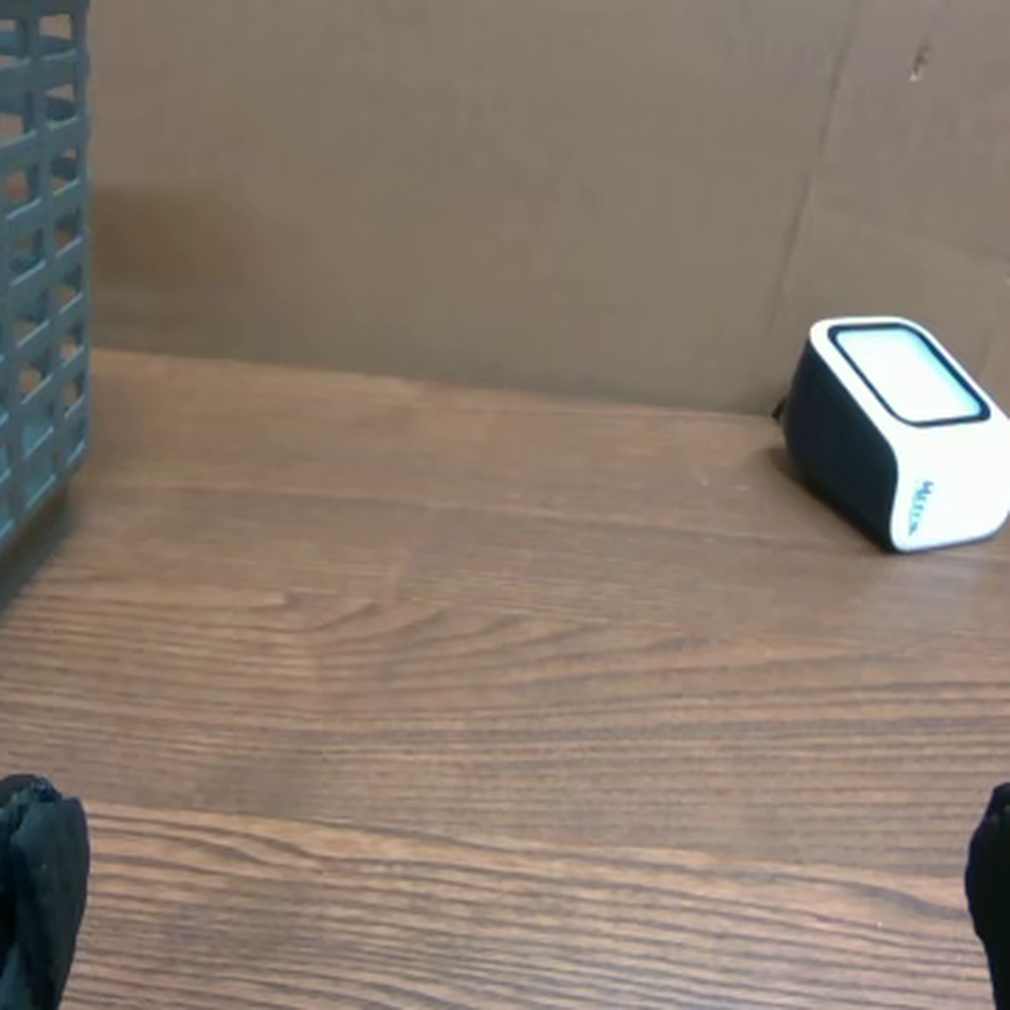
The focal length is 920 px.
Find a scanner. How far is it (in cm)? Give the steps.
Location: (899, 430)
Endpoints: (805, 345), (993, 533)
Size in the image = sqrt((993 - 805)**2 + (533 - 345)**2) = 266 px
Real size ~ 14.6 cm
Distance from the camera = focal length * real size / size in the image = 920 * 14.6 / 266 = 50.5 cm
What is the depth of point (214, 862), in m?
0.281
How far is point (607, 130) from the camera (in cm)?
55.0
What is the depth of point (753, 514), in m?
0.506
